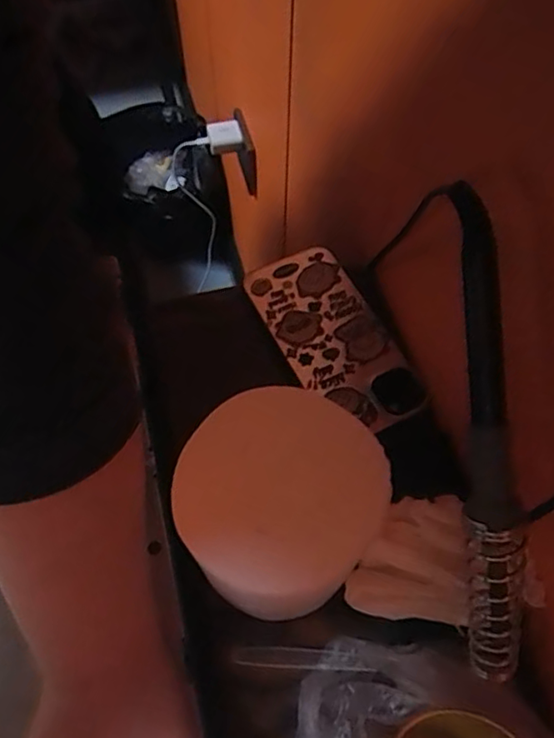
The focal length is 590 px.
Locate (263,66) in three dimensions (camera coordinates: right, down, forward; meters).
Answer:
(-0.019, -0.450, 0.897)

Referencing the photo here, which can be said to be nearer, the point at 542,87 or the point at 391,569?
the point at 391,569

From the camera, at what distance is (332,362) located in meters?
0.39

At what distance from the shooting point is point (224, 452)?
0.889ft

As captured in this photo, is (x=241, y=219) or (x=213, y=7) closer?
(x=213, y=7)

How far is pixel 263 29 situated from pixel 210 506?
30.42 inches

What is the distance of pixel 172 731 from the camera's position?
25.4 cm

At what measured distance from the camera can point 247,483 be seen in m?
0.26

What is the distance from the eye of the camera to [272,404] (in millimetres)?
281

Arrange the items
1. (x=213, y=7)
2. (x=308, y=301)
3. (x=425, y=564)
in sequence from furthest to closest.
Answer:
(x=213, y=7), (x=308, y=301), (x=425, y=564)

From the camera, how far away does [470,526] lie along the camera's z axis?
0.25 metres

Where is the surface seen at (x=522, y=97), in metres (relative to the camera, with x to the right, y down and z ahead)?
(0.146, -0.161, 0.354)

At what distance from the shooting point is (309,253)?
43.2cm

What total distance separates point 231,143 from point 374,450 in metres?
0.65

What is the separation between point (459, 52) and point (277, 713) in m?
0.39

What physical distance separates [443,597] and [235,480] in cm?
12.4

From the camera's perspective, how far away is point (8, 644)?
1.005 ft

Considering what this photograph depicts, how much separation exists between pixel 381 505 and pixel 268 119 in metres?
0.91

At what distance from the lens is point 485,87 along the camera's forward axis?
36.9 cm

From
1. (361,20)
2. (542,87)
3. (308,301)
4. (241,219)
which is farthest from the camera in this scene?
(241,219)

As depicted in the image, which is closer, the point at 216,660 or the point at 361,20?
the point at 216,660

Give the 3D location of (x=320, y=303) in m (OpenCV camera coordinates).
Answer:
(0.030, -0.045, 0.412)

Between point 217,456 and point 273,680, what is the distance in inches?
5.23
